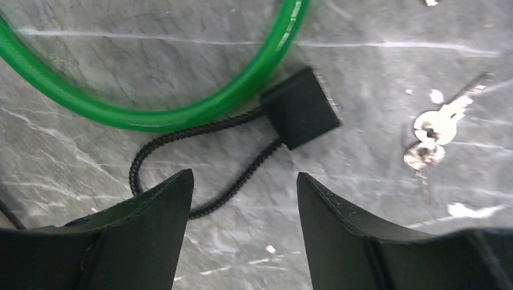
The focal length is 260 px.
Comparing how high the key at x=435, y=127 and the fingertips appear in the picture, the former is higher.
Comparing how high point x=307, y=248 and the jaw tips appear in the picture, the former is lower.
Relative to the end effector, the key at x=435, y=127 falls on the right.
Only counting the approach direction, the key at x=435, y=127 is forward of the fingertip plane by 22 mm.
